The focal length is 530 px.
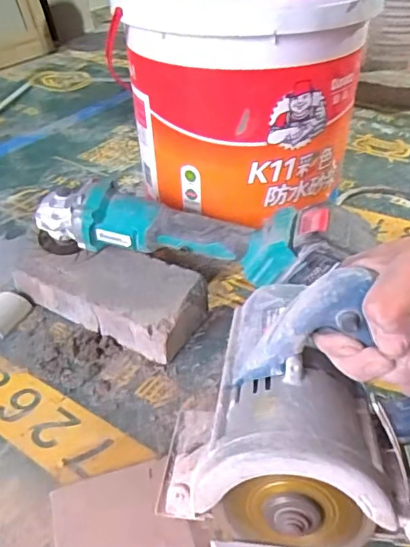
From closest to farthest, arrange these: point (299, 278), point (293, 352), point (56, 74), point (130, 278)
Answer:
1. point (293, 352)
2. point (299, 278)
3. point (130, 278)
4. point (56, 74)

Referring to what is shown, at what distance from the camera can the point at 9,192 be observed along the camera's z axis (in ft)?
2.77

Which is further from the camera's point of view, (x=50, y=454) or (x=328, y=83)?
(x=328, y=83)

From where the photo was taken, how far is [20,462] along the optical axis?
0.47 metres

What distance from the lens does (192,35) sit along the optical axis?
517 millimetres

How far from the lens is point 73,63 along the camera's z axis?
1.45 m

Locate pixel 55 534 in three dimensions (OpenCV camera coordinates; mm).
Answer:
(-113, 196, 411)

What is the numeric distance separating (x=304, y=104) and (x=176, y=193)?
0.19 m

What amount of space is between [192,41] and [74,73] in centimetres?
96.9

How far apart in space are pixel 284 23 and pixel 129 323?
0.34 meters

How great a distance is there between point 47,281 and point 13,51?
113.4cm

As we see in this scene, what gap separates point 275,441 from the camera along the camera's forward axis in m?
0.31

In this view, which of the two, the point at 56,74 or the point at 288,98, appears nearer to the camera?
the point at 288,98

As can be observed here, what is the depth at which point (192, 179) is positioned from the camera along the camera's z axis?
0.64 meters

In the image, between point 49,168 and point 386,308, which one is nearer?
point 386,308

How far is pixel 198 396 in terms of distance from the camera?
1.725ft

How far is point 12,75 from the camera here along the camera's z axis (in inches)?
53.27

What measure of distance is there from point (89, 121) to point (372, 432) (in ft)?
3.04

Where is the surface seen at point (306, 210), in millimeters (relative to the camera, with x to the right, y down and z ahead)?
(106, -66, 551)

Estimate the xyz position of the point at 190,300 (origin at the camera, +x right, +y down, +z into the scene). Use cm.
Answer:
(-1.5, 2.9, 57.2)

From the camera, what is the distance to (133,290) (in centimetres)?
57.9

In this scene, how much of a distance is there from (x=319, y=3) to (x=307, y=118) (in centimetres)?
12.6

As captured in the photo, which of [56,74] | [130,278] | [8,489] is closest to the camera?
[8,489]
